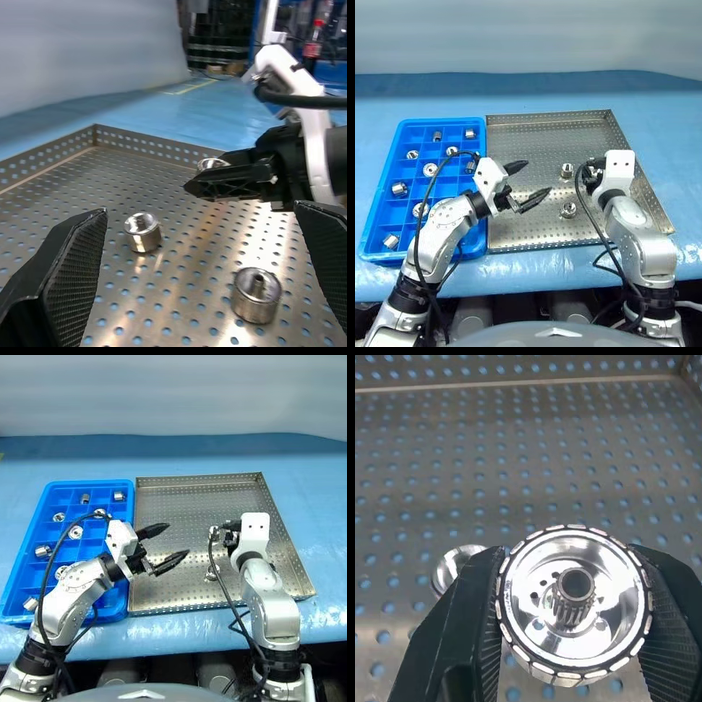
Looking through the camera, the spot at pixel [568, 540] is about 8.9 cm away.
Measured from the camera, the metal rollers at [574, 603] are 7.7 cm away.
Measured from the camera, the spot at pixel [607, 486] is 25.0 cm away.
The distance between the camera and the spot at pixel [376, 439] comes out to 26.7 cm.
Relative to the spot at pixel [689, 585], the spot at pixel [700, 396] is further back by 23.4 cm.
Measured from the camera, the spot at pixel [529, 399] is 30.3 cm away.
From the spot at pixel [568, 540] to the metal rollers at [574, 603] it is 1.8 cm.
